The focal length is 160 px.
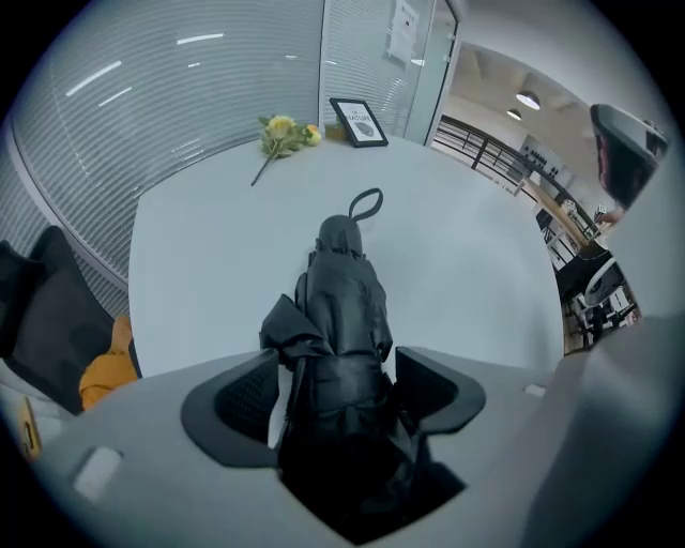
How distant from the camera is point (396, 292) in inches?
6.59

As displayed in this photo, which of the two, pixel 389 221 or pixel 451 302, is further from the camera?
pixel 389 221

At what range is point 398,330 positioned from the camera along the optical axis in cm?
14.5

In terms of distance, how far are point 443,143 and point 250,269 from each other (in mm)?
3182

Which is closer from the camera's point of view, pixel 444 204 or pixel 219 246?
pixel 219 246

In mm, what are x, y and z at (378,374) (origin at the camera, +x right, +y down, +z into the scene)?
(23, 64, 89)

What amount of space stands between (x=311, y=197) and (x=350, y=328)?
0.231 m

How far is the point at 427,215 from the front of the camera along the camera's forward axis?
0.256 meters

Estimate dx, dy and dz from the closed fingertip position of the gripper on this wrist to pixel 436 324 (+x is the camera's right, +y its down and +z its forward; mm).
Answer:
(90, 2, 39)

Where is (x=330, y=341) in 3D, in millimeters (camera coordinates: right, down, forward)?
(-7, 43, 93)

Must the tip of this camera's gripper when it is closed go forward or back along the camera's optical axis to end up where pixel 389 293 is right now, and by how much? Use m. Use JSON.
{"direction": "forward", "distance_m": 0.056}

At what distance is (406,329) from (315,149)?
0.509 metres

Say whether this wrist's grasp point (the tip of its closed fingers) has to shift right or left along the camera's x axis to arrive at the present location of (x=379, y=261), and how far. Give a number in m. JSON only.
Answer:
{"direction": "right", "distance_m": 0.037}

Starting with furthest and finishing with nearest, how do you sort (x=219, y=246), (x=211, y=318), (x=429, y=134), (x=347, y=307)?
(x=429, y=134), (x=219, y=246), (x=211, y=318), (x=347, y=307)

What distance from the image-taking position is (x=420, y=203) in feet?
0.904

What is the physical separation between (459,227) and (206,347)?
1.306ft

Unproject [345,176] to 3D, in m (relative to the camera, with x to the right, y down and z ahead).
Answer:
(0.007, -0.200, 0.310)

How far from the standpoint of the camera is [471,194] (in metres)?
0.350

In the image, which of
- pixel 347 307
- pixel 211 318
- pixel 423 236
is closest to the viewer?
pixel 347 307

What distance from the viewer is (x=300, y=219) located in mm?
220

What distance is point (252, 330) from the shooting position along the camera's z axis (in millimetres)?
134

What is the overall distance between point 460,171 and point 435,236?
1.562ft

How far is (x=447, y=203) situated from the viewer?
293 mm

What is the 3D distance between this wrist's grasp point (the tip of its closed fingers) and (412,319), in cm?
7.6

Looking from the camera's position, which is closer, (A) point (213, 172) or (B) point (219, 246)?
(B) point (219, 246)

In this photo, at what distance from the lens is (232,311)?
141mm

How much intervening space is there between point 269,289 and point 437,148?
3.171 m
